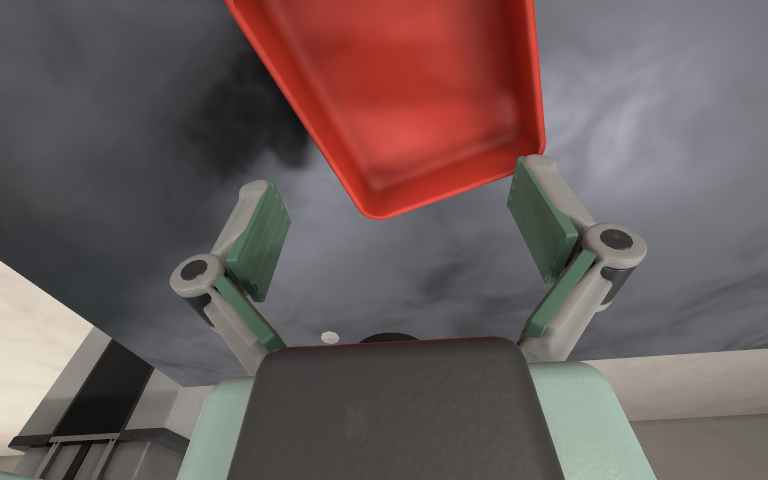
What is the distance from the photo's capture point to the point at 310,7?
108 millimetres

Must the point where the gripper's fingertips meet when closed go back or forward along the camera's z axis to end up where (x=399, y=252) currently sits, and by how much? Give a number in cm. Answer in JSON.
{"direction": "forward", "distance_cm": 6.5}

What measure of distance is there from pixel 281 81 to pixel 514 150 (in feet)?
0.315

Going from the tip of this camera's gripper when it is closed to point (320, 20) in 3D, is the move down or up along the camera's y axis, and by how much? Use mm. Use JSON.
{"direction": "up", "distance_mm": 56}

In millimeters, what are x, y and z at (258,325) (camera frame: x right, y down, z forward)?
(-32, 22, 81)

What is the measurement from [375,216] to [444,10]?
0.081m

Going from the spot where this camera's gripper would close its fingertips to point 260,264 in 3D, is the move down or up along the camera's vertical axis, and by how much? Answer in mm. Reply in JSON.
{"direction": "down", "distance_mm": 30}

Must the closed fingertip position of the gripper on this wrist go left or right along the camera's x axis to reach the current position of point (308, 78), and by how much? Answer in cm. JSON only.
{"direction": "left", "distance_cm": 3.3}

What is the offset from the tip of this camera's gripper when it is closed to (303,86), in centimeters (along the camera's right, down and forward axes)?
(-3.4, -3.6, -1.7)

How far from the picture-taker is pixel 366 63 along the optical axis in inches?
4.74

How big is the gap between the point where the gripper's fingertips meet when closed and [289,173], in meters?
0.057

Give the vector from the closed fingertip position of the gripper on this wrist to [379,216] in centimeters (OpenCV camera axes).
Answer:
(-0.6, 1.0, 0.9)

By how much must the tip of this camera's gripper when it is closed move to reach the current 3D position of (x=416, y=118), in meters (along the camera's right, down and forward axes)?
(0.010, -0.031, 0.001)

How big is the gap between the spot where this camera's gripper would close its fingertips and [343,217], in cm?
5.2

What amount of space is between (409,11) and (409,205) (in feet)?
0.233

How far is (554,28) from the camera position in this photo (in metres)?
0.116

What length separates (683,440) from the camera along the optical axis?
11.342 feet

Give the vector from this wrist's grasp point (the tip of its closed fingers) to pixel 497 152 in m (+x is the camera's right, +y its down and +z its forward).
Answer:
(0.046, -0.018, 0.005)

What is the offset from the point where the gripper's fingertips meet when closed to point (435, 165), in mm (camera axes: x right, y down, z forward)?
(20, -15, 16)

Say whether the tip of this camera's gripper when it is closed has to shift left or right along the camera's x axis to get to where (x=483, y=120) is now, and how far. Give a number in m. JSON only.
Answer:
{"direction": "right", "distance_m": 0.039}
